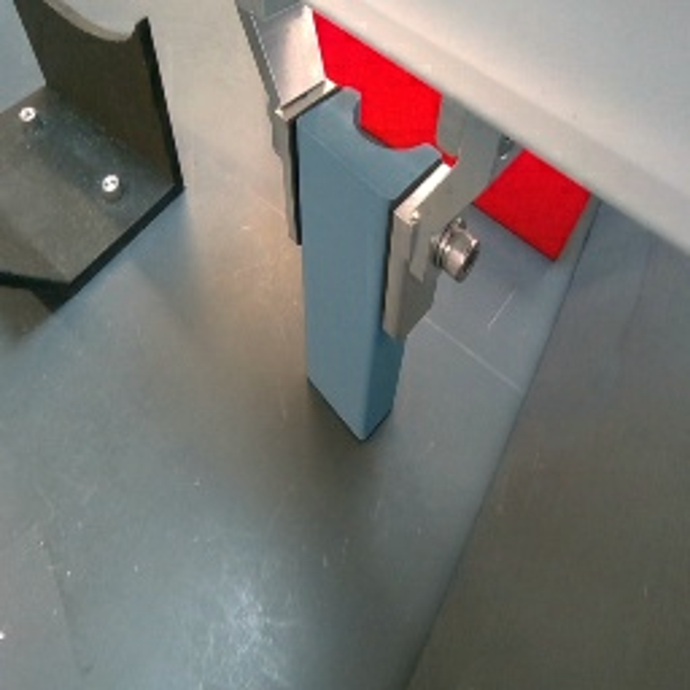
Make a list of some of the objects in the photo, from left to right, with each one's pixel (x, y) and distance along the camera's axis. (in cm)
- black metal bracket: [87, 160]; 24.6 cm
- red block: [529, 198]; 23.6 cm

